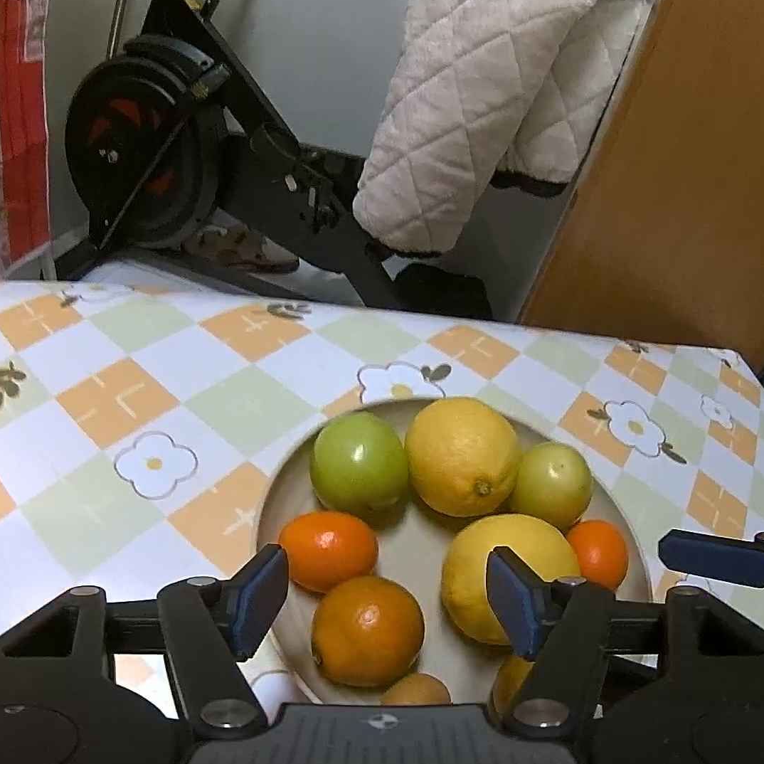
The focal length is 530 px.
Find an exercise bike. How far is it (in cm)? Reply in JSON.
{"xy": [169, 142], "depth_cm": 88.9}
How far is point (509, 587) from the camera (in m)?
0.125
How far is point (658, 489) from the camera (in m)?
0.328
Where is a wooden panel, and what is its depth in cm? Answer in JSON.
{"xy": [737, 162], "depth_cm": 40.5}
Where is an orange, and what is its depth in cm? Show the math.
Location: (367, 629)
Opposite edges: (311, 632), (424, 632)
Size in the image = 424 - 311 = 113 px
Physical size: about 4.2 cm
Distance from the camera = focal length * physical size / size in the image = 530 * 4.2 / 113 = 19.7 cm
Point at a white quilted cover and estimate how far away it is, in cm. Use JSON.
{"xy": [481, 90], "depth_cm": 54.3}
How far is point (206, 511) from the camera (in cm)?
24.6
